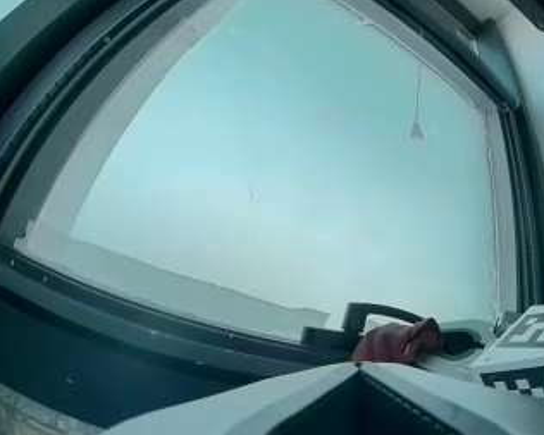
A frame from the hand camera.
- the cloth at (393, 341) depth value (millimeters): 219
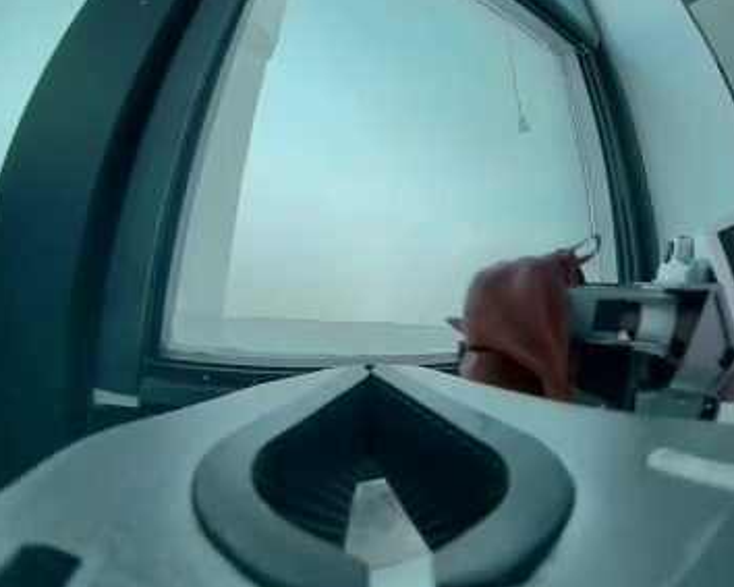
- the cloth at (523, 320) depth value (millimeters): 190
